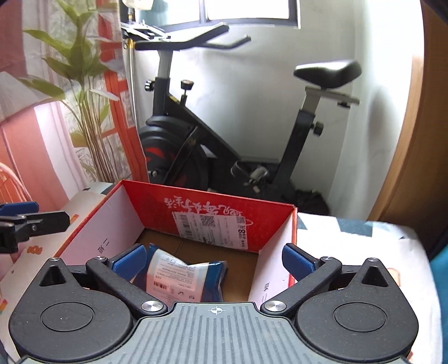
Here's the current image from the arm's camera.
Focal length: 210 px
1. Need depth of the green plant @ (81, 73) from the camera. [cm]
44.7 cm
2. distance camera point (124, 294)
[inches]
2.6 in
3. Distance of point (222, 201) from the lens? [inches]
12.2 in
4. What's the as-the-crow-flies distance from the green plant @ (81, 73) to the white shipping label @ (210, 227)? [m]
0.579 m
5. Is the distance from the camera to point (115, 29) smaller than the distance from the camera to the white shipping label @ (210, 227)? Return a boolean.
false
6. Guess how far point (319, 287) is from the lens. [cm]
7.1 cm
